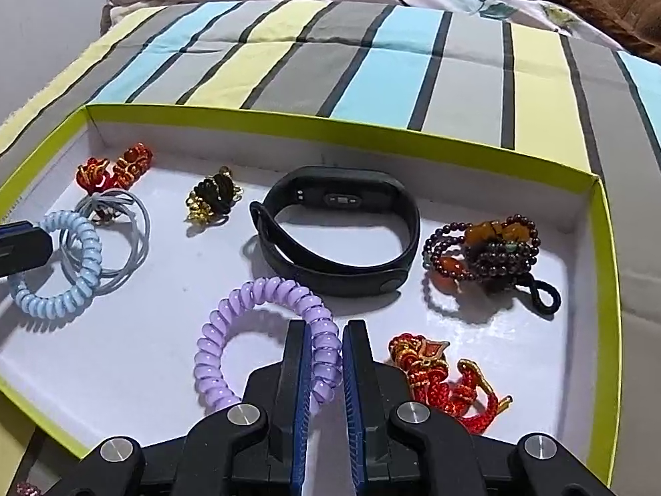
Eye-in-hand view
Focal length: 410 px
object width the gold-black charm seen at (208, 192) ... 2.8 cm
the black wristband seen at (346, 230) depth (from camera) ... 17.1 cm
3D dist the black wristband seen at (346, 230) to the gold-black charm seen at (208, 192) ... 6.3 cm
the gold-black charm seen at (208, 192) depth value ... 17.6 cm
